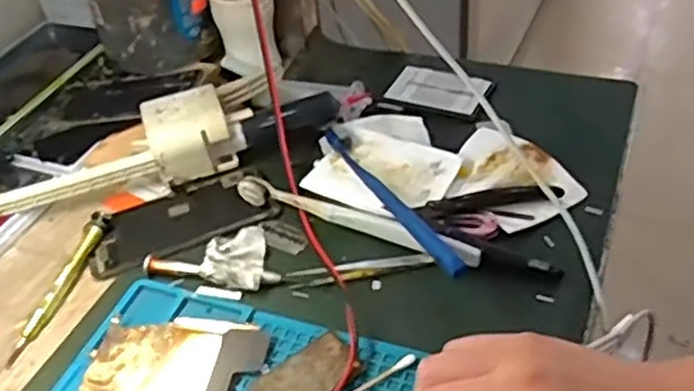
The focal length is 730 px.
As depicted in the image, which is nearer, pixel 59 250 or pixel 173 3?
pixel 59 250

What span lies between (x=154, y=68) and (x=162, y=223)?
7.98 inches

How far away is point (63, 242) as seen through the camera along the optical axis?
0.537 m

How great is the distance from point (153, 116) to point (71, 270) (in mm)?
133

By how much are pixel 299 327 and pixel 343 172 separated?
0.142 m

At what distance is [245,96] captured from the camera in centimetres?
61.6

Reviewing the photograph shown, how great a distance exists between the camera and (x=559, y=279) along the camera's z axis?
45.9 cm

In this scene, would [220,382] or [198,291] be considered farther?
[198,291]

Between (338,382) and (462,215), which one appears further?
(462,215)

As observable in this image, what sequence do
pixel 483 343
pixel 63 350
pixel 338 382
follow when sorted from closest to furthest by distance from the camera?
pixel 483 343
pixel 338 382
pixel 63 350

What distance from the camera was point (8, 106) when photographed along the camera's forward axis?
0.678 m

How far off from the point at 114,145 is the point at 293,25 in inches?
8.02

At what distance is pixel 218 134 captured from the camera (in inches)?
21.57

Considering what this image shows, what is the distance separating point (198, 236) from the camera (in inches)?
20.67

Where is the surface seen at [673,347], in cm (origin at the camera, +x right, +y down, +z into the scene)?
(61.1, 28.5, 137.5)

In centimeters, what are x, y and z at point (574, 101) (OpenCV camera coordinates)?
(19.4, -8.0, 62.6)

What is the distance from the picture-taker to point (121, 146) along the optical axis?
1.935 ft

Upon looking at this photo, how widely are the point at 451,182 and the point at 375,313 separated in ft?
0.403

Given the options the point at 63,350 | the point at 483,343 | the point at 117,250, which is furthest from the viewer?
the point at 117,250

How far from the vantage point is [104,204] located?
573 millimetres

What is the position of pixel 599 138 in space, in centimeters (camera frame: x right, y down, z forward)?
(21.4, -4.9, 62.2)

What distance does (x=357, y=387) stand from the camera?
417 millimetres

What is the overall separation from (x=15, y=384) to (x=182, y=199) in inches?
6.72
